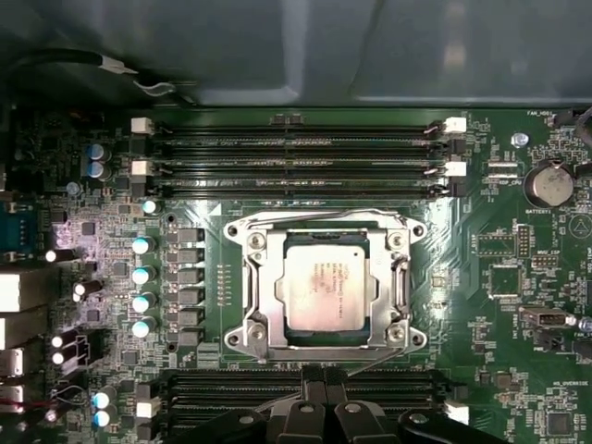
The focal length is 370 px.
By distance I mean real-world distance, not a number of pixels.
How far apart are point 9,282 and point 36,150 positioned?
71mm

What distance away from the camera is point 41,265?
0.18m

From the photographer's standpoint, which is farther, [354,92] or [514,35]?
[354,92]

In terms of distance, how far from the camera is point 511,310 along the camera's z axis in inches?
7.36

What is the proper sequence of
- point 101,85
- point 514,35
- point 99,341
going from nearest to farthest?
point 514,35
point 101,85
point 99,341

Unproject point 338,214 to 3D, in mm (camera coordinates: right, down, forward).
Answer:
(21, -6, 183)

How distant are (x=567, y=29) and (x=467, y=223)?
9.4 centimetres

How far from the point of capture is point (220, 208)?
0.613 ft

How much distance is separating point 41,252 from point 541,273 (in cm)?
25.9

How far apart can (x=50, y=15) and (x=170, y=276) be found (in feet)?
0.39

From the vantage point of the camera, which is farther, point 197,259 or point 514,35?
point 197,259

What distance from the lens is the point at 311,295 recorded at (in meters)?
0.18

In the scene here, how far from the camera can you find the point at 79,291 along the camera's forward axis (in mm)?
176

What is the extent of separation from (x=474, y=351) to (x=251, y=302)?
0.12 metres

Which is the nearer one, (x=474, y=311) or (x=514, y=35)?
(x=514, y=35)

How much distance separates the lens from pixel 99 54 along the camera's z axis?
13.9 centimetres

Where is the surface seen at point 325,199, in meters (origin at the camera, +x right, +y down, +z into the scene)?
(0.015, -0.014, 0.186)

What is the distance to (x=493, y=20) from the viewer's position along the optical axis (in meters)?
0.11

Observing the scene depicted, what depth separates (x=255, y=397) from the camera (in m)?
0.18

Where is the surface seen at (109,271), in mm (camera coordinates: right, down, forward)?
(-96, 23, 188)

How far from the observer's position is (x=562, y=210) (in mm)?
187

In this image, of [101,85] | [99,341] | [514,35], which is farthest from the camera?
[99,341]

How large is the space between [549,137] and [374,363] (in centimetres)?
14.8
